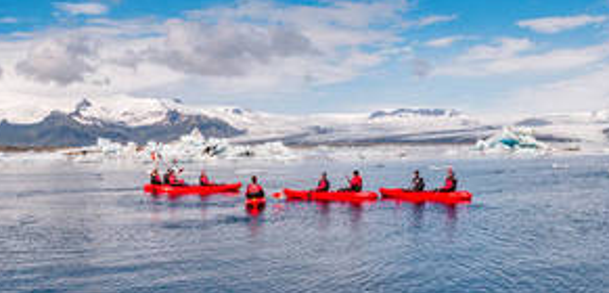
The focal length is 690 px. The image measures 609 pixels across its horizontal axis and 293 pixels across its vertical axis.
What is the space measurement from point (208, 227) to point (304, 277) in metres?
13.2

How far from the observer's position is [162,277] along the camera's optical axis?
20082 millimetres

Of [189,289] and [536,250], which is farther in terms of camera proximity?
[536,250]

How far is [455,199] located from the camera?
134 feet

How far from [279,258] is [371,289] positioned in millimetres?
5648

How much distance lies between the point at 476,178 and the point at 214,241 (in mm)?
46355

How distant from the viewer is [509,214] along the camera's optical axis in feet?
116

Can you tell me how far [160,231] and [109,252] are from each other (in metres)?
5.70

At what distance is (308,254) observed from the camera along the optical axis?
23876 mm

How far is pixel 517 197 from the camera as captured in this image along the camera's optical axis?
44811 mm

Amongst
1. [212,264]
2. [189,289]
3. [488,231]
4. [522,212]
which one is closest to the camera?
[189,289]

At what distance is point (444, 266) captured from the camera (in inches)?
837

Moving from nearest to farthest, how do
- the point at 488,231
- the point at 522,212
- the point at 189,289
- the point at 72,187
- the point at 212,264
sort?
the point at 189,289 → the point at 212,264 → the point at 488,231 → the point at 522,212 → the point at 72,187

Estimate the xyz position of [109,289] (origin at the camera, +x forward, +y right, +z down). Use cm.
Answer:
(1849, -521, 385)

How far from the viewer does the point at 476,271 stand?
67.1 ft

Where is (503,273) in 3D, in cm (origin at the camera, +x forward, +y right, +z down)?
(1994, 580, 370)

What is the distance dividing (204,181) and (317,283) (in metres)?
33.2

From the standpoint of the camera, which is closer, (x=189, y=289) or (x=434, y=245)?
(x=189, y=289)

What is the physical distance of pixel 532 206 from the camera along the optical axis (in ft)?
128

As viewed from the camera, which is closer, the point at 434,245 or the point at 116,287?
the point at 116,287

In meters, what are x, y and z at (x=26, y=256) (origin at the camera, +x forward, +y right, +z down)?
(24.58, -9.88, 3.92)

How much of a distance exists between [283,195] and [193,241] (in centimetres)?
1881

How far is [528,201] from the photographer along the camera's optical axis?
4160 cm
